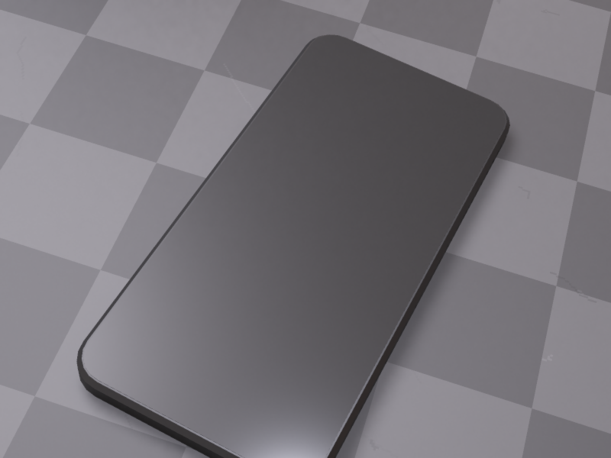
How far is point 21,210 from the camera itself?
0.326m

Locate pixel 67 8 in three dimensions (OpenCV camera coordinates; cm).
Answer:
(-8.6, -7.9, 37.9)

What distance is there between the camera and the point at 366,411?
298 mm

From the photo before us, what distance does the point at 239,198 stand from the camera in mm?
327

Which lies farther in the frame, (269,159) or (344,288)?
(269,159)

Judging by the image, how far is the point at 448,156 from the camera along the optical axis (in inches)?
13.58

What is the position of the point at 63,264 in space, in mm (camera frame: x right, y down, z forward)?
(-73, 11, 317)

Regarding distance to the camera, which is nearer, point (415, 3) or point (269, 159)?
point (269, 159)

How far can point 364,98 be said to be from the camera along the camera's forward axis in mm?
357

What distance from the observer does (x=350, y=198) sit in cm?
33.1

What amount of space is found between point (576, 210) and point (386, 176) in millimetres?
65

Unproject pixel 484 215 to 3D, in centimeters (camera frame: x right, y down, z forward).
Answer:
(5.8, -0.4, 34.3)

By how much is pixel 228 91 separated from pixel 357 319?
4.03 inches

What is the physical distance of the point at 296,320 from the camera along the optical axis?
0.304 metres

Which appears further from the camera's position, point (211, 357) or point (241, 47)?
point (241, 47)

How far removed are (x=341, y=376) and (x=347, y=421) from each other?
13 millimetres

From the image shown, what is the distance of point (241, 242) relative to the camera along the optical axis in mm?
317

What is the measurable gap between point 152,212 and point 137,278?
0.103ft

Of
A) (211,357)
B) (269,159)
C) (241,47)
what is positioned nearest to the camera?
(211,357)

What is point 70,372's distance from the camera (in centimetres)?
29.6

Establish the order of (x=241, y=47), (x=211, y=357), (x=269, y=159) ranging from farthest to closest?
1. (x=241, y=47)
2. (x=269, y=159)
3. (x=211, y=357)

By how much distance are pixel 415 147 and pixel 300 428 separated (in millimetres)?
108

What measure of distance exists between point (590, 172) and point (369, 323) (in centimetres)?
10.6
